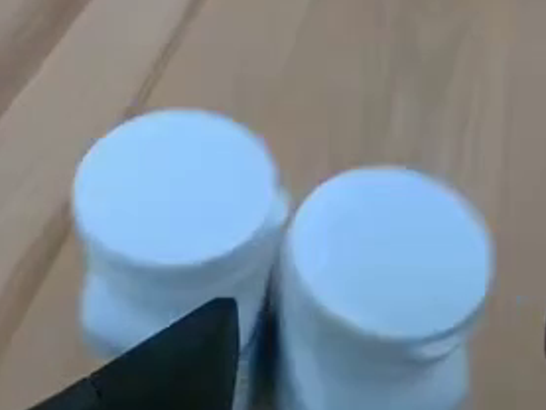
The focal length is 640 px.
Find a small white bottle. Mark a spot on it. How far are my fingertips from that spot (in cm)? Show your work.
Where the fingertips would meet: at (391, 321), depth ≈ 10.9 cm
Small white bottle: at (180, 202), depth ≈ 11.9 cm
Forward = object depth - fingertip depth = 11.9 - 10.9 = 1.0 cm
Right of the fingertips ≈ -3.8 cm
Down from the fingertips ≈ -2.0 cm
Total distance = √(forward² + right² + down²) = √(1.0² + (-3.8)² + (-2.0)²) = 4.4 cm
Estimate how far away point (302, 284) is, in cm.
11.5
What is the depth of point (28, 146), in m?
0.227
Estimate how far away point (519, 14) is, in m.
0.303
